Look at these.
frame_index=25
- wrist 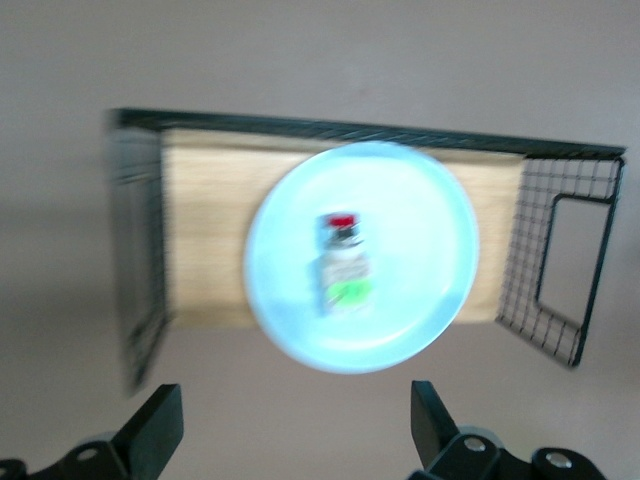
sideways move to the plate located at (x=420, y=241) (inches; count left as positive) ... -3.7
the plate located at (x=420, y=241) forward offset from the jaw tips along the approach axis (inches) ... 6.8
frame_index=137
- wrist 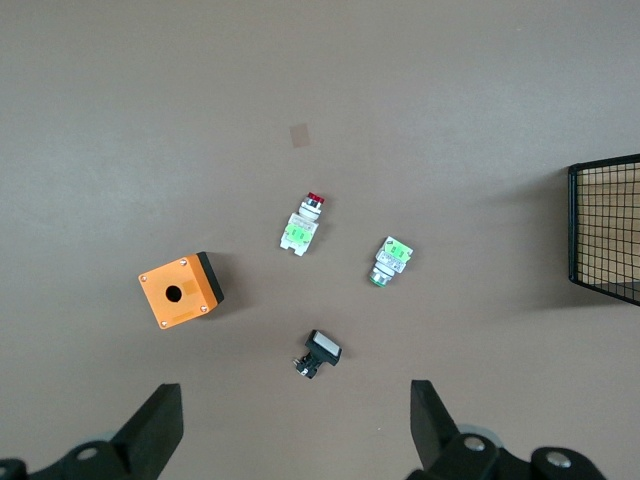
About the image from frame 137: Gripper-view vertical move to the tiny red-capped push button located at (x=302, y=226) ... up
